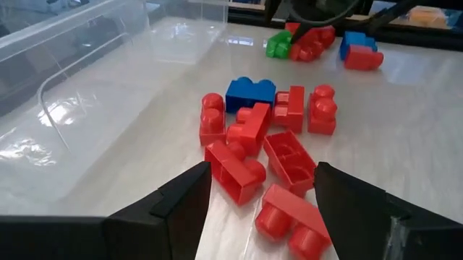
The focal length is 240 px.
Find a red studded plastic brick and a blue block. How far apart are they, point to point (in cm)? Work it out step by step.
Red studded plastic brick: at (213, 113), depth ~ 27.4 cm
Blue block: at (247, 92), depth ~ 31.1 cm
Gap in the image plane ~ 5.1 cm
Depth gap = 31.1 - 27.4 = 3.7 cm
Distance = sqrt(gap in the image plane**2 + depth gap**2) = sqrt(5.1**2 + 3.7**2) = 6.3 cm
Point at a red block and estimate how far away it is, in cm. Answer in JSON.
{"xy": [286, 210], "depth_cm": 19.0}
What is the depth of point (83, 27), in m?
0.205
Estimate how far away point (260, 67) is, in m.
0.425
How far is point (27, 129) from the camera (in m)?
0.309
